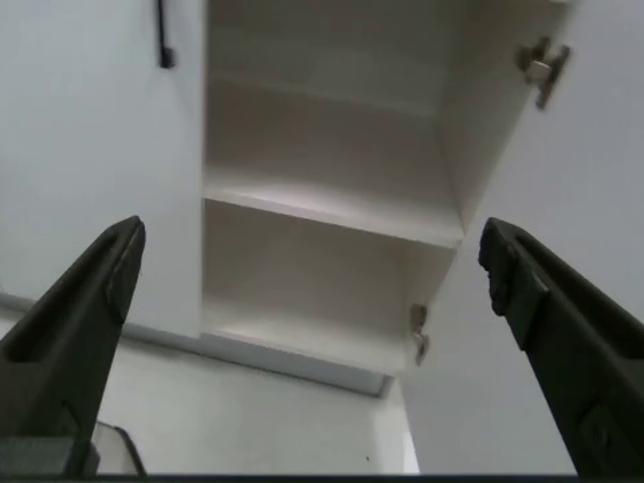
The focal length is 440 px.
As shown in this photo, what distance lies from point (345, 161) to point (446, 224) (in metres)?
0.21

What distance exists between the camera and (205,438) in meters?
0.73

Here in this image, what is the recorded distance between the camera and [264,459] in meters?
0.72

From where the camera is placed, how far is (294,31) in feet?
2.86

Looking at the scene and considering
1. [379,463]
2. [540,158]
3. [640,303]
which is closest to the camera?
[640,303]

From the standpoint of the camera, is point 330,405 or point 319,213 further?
point 330,405

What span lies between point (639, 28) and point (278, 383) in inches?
28.79

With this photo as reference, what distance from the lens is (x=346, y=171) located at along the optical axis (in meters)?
0.72

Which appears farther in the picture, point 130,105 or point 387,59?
point 387,59

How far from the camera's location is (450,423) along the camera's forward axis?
0.57m

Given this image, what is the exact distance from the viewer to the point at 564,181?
41.9 centimetres

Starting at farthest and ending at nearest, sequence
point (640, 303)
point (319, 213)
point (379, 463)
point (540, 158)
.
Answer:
point (379, 463), point (319, 213), point (540, 158), point (640, 303)

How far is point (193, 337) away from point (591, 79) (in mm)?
662

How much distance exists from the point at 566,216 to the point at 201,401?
65.8 cm

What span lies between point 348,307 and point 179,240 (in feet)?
1.19

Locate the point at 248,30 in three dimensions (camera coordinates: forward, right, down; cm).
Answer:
(87.6, -15.0, -42.8)

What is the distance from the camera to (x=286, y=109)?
34.13 inches

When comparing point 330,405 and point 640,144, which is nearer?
point 640,144

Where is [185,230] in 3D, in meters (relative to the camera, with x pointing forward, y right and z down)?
(0.633, -0.203, -0.016)

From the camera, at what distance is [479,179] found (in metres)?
0.60

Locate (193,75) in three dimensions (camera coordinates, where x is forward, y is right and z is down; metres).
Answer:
(0.502, -0.151, -0.194)

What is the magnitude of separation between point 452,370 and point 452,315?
0.07 metres

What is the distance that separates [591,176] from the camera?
386 mm
